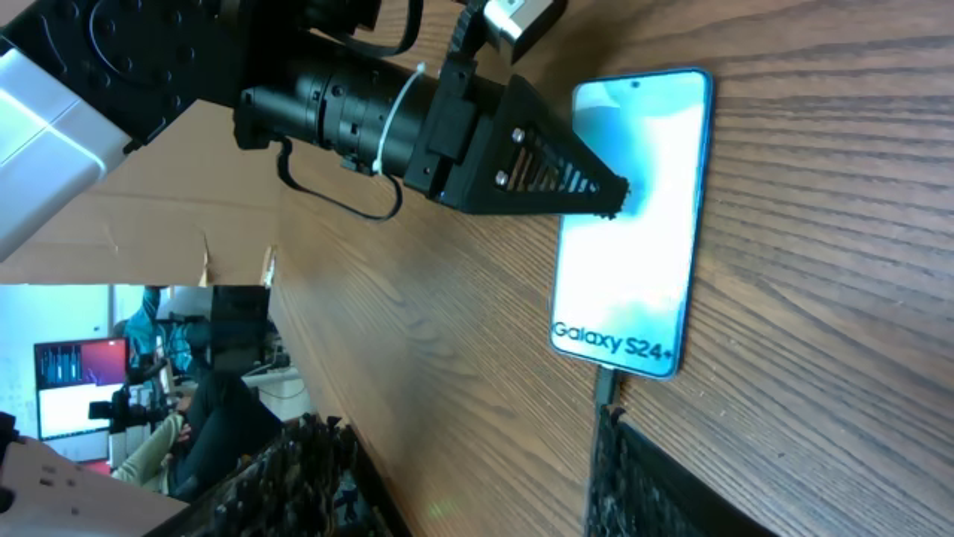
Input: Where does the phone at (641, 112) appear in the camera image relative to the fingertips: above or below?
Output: Above.
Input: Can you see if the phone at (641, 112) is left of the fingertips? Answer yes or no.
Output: No.
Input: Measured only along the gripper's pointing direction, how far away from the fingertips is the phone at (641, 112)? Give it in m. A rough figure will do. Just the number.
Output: 0.20
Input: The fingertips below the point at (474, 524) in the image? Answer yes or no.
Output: No.
